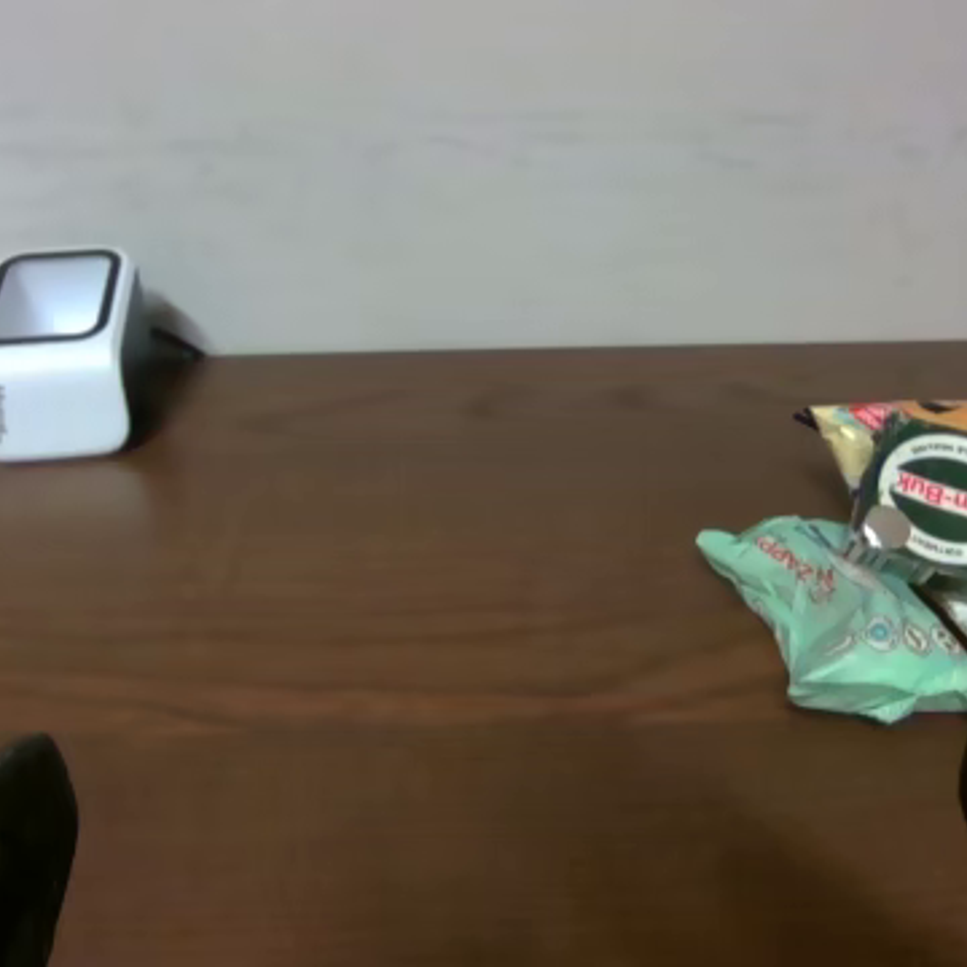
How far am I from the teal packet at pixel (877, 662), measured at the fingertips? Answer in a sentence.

I estimate 25.3 cm.

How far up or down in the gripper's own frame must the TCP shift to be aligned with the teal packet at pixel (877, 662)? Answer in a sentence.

It's 11.5 cm down in the gripper's frame.

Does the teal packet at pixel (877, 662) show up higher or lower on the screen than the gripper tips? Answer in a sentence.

In the camera image, the teal packet at pixel (877, 662) appears higher than the gripper tips.

